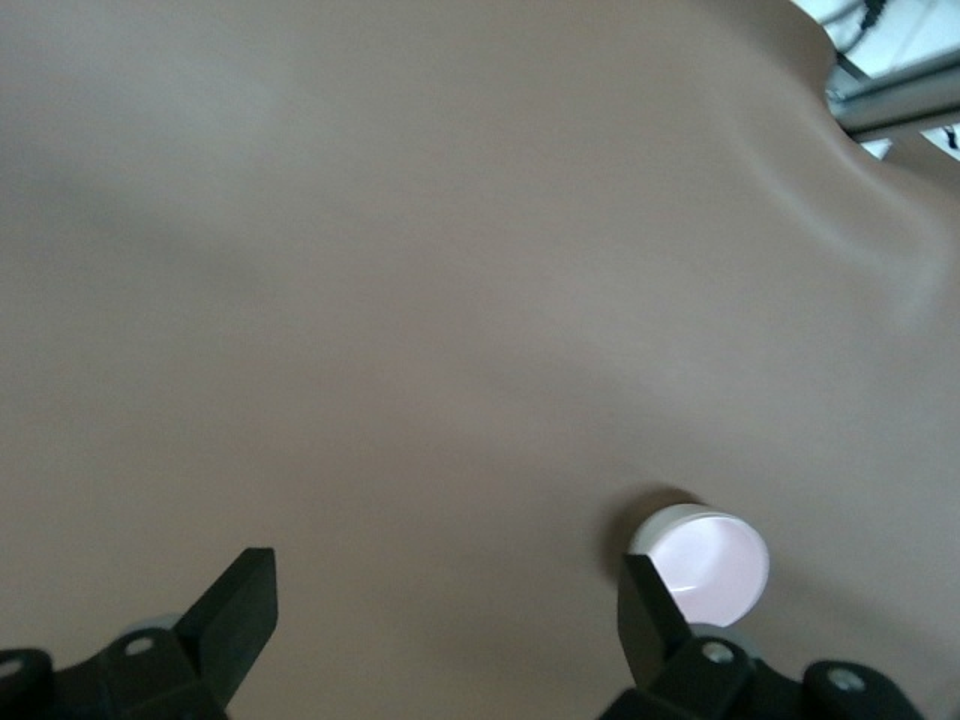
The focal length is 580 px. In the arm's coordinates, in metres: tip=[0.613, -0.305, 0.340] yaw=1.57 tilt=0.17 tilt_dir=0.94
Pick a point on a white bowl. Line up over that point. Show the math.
White bowl: pixel (660, 530)
Where the gripper would land: (419, 367)
Error right in the image ≈ 0.210 m
Error up in the image ≈ -0.153 m
Image right, in the arm's axes = (cos(yaw), sin(yaw)) = (cos(1.57), sin(1.57)) = (0.001, 1.000)
Image up, in the arm's axes = (-sin(yaw), cos(yaw)) = (-1.000, 0.001)
Move = error right · image right + error up · image up = 0.210 · (0.001, 1.000) + (-0.153) · (-1.000, 0.001) = (0.153, 0.210) m
Target = tip + move = (0.613, -0.305) + (0.153, 0.210) = (0.766, -0.095) m
Length of the move = √(0.153² + 0.210²) = 0.260 m
Already lined up (within 0.02 m)? 0.260 ≥ 0.02, so no
